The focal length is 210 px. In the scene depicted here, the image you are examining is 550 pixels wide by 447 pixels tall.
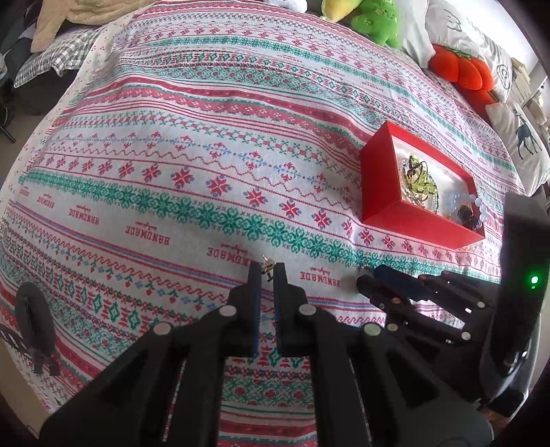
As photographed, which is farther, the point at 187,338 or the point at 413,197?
the point at 413,197

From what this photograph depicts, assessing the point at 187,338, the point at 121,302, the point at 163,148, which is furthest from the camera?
the point at 163,148

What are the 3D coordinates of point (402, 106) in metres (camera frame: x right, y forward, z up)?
(0.223, 0.258, 0.182)

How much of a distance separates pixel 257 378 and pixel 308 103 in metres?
0.263

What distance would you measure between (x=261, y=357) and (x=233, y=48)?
0.363 meters

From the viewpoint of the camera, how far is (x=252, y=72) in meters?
0.210

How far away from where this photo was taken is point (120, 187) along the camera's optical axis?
14.2cm

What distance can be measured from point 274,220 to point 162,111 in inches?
5.81

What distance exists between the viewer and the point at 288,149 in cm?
18.0

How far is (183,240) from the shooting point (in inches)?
5.61

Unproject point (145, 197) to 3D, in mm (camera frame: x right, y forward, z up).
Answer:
(-91, 142, 15)

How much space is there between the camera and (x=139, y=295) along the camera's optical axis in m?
0.125

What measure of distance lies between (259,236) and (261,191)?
0.036 meters

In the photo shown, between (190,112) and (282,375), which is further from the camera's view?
(190,112)

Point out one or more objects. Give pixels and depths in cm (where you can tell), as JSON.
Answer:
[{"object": "red box", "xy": [382, 182], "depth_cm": 16.7}, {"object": "small gold earring", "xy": [267, 266]}, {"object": "red cushion", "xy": [461, 69]}]

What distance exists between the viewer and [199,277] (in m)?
0.139

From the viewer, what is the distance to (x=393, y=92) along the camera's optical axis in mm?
264

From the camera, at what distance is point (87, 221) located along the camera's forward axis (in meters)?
0.133
